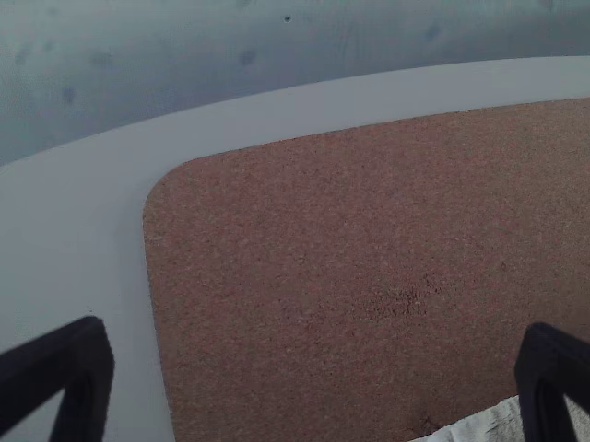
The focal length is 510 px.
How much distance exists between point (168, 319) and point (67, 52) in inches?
18.19

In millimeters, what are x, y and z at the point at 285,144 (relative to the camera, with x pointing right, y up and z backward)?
(-20, 53, -311)

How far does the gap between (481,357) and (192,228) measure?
173mm

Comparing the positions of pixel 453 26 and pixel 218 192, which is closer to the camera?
pixel 218 192

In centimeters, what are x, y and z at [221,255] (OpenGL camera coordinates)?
(-5.2, -1.4, -27.2)

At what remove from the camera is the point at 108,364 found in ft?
0.301

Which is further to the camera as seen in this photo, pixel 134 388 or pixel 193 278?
pixel 193 278

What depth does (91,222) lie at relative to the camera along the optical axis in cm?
28.5

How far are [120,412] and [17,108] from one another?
543 millimetres

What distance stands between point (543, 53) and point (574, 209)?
0.584 meters

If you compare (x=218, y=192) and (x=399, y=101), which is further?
(x=399, y=101)

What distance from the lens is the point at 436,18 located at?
652mm

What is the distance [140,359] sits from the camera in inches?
9.59

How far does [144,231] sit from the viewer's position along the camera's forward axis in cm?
27.9

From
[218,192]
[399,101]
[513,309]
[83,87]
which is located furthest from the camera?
[83,87]

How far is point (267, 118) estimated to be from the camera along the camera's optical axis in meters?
0.325

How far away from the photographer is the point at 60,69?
555mm

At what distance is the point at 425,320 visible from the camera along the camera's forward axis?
0.254 m

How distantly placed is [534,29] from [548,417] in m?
0.777

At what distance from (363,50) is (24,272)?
55.6 cm

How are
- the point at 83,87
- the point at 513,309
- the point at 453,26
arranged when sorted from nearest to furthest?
1. the point at 513,309
2. the point at 83,87
3. the point at 453,26

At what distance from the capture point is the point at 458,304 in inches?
10.20

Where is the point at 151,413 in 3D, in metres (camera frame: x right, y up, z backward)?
(-0.084, -0.093, -0.229)
